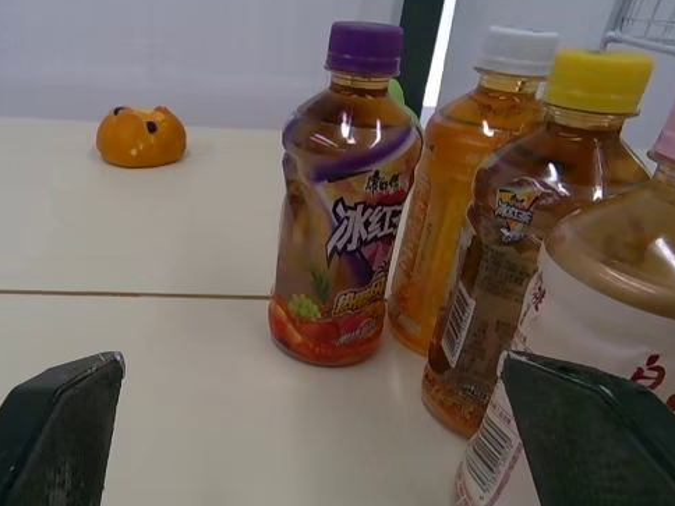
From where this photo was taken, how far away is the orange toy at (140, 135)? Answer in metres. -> 0.501
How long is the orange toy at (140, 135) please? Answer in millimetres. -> 84
